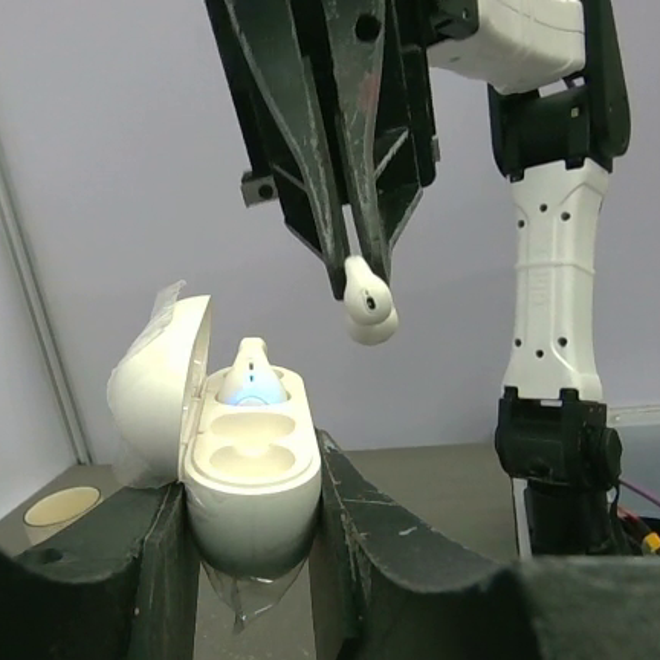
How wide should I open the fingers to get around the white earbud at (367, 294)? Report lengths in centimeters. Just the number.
1.2
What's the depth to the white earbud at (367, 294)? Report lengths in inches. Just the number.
6.3
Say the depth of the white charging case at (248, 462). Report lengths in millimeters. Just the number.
102
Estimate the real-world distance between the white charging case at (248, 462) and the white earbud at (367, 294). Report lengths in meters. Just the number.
0.076
